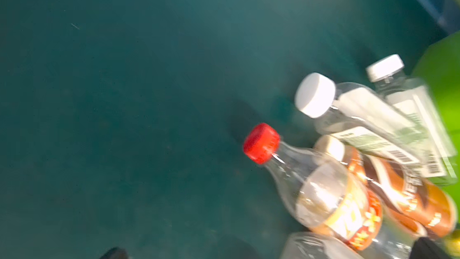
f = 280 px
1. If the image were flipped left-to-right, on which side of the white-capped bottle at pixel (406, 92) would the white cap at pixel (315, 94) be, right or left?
Right.
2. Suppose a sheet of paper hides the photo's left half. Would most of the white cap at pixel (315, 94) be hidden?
No.
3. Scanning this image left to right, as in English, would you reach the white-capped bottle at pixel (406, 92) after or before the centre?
After.
